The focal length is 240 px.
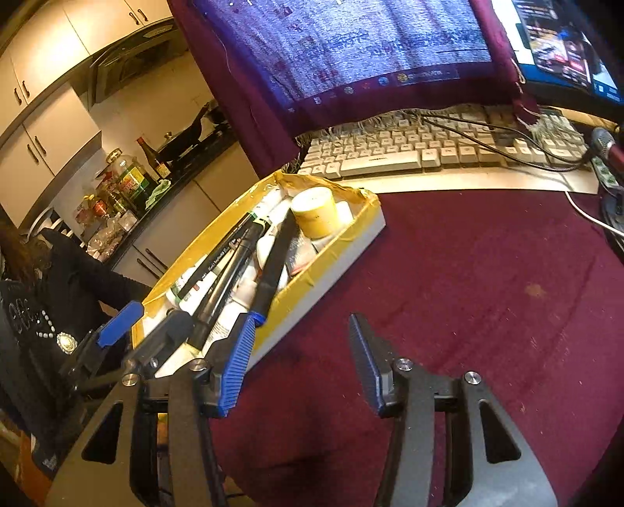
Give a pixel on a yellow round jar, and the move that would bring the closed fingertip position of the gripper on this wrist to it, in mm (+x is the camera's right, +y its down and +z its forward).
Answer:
(314,211), offset (10, -74, 70)

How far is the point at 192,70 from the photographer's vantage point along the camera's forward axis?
1.111 metres

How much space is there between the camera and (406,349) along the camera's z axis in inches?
5.61

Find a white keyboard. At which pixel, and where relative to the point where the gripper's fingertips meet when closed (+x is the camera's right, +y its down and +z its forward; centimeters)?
(429, 152), offset (14.5, -15.5, 9.9)

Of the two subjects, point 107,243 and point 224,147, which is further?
point 224,147

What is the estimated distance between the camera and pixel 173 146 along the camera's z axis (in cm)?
101.7

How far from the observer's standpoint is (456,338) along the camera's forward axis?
0.417 ft

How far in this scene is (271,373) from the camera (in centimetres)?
17.9

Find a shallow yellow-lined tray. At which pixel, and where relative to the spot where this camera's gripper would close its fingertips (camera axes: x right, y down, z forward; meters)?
(359, 230), offset (0.049, -0.059, 0.073)

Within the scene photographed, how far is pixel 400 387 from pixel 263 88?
1.352 feet

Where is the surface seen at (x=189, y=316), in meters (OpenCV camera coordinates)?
(-0.069, 0.037, 0.135)

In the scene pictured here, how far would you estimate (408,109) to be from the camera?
26.8 cm

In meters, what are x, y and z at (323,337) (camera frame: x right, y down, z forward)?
(0.018, 0.064, 0.181)

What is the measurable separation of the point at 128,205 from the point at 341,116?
1.077 meters

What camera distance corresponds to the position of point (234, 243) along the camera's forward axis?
0.268m

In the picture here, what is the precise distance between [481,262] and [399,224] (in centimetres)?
9.1

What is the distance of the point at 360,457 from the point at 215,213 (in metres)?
1.067

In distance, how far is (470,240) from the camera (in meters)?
0.166

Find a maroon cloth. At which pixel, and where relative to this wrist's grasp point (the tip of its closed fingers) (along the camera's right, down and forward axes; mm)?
[488,293], offset (132, -11, 3)

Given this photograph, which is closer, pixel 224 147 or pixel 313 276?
pixel 313 276

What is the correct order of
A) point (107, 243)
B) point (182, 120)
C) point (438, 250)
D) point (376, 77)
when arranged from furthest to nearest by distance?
1. point (182, 120)
2. point (107, 243)
3. point (376, 77)
4. point (438, 250)
